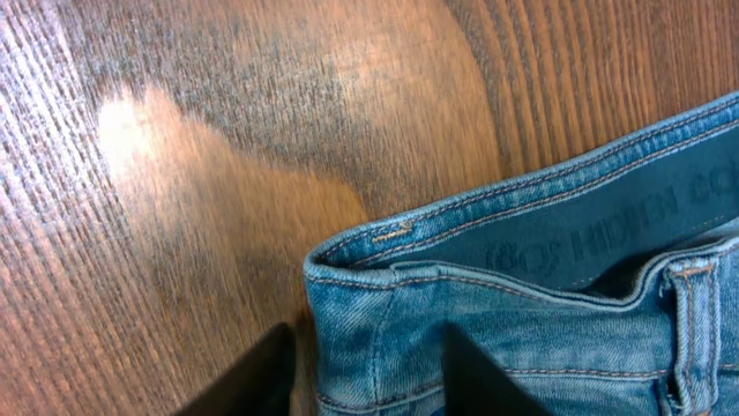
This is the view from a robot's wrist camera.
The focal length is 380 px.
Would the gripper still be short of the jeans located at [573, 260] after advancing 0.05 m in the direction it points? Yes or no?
No.
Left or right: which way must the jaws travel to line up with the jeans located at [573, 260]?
Right, no doubt.
